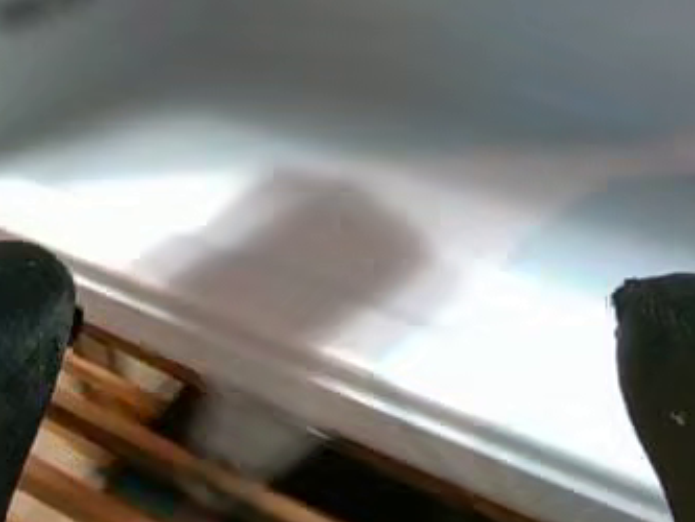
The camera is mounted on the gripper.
If you stretched a string from the spot at pixel <305, 504> straight to the spot at pixel <282, 510>, how long would it be? A rough figure will do. roughly 2 cm
camera to the spot at pixel <7, 228> distance pls
A rough figure will do. roughly 32 cm
Estimate the camera's range to the spot at pixel <305, 504>. A rough figure will do. roughly 29 cm
the depth at the spot at pixel <462, 151>? A rough figure will do. roughly 37 cm
Please verify whether the lens is less than 40 cm from the spot at pixel <282, 510>. yes
Tell me the distance between the camera and the spot at pixel <648, 410>. A rough figure will do. roughly 10 cm
